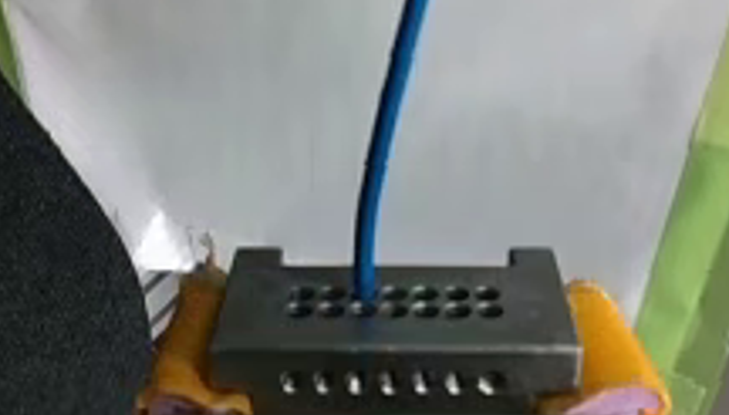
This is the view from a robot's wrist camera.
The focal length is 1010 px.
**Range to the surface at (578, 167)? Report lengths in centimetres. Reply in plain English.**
Relative to the camera, the surface at (578, 167) sits at a depth of 46.0 centimetres.

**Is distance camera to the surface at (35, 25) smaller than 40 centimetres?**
No

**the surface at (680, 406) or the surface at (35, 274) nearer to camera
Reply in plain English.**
Depth-wise, of the surface at (680, 406) and the surface at (35, 274), the nearer is the surface at (680, 406).

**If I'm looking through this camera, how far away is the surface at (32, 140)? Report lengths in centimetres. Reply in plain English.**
Seen from the camera, the surface at (32, 140) lies at a depth of 59.3 centimetres.

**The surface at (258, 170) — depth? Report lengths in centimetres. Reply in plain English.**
The surface at (258, 170) has a depth from the camera of 55.7 centimetres.

